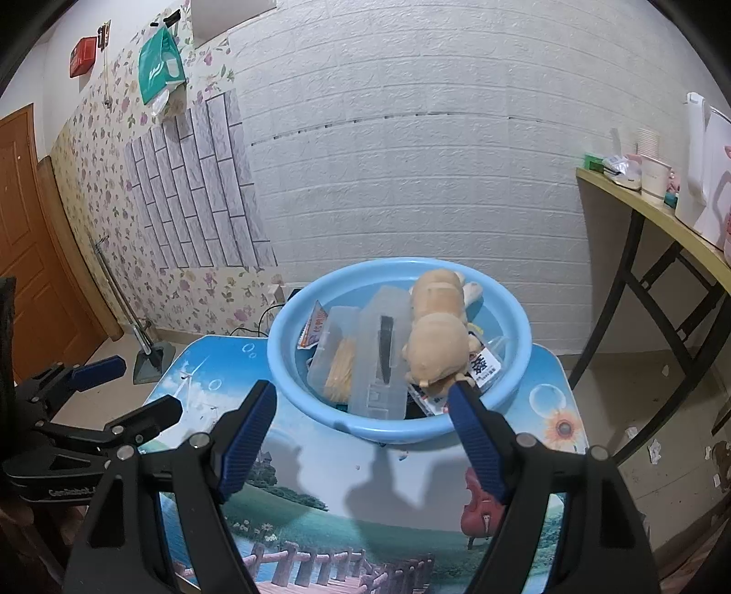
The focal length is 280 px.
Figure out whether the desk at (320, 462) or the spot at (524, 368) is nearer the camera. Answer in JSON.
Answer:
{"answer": "spot at (524, 368)"}
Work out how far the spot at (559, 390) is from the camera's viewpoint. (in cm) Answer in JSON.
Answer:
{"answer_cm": 26.3}
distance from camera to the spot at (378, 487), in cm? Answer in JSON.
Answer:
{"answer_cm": 21.7}
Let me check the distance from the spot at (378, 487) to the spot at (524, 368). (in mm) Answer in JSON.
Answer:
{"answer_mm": 163}
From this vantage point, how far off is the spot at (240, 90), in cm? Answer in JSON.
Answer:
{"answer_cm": 54.3}
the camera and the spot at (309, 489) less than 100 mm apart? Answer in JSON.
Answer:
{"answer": false}
